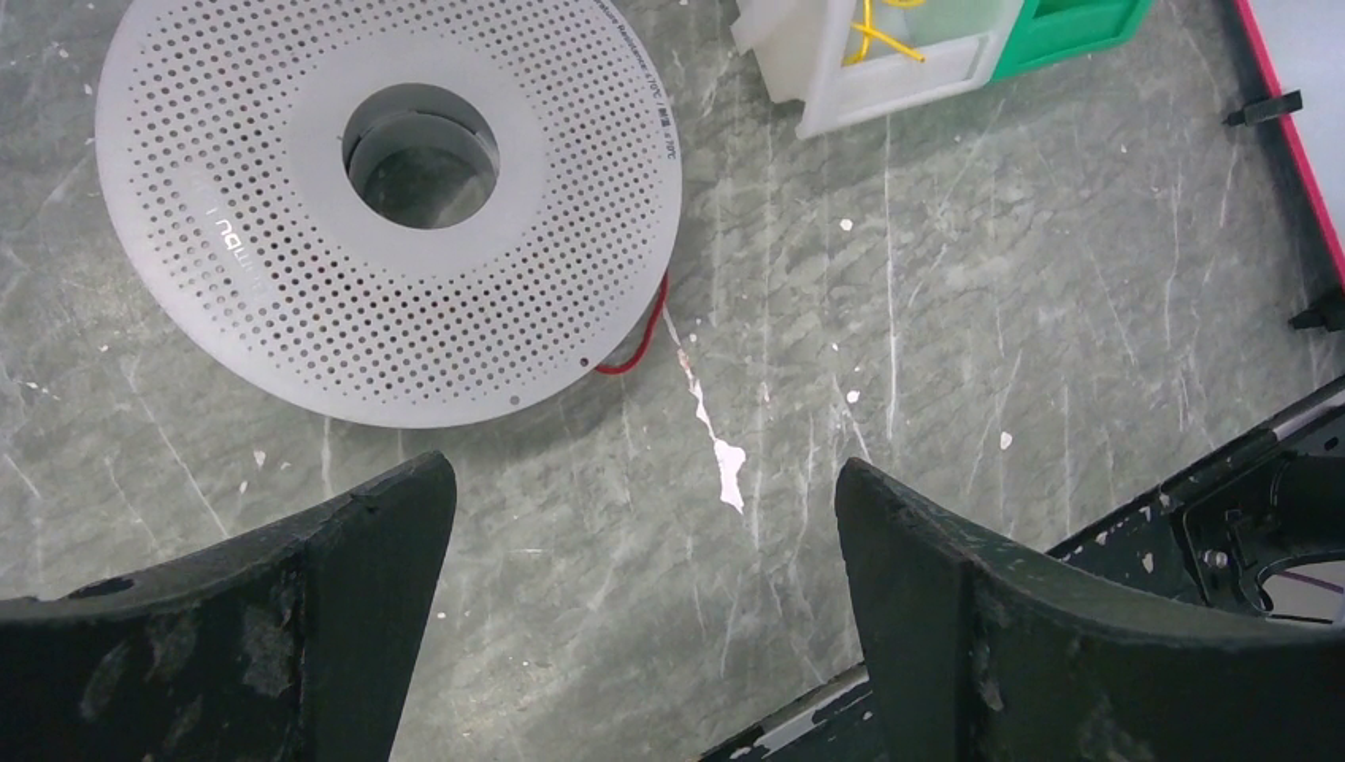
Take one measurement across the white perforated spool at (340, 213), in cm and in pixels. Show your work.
Physical size ≈ 19.4 cm
Edges: (111, 213), (679, 213)
Apparent size = 679 - 111 = 568 px
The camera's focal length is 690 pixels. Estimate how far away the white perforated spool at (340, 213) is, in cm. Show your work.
Depth = focal length * physical size / apparent size = 690 * 19.4 / 568 = 23.6 cm
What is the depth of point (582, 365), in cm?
26.3
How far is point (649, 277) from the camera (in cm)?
27.3
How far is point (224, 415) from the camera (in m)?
0.28
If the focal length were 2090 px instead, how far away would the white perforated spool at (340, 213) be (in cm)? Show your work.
Depth = focal length * physical size / apparent size = 2090 * 19.4 / 568 = 71.4 cm
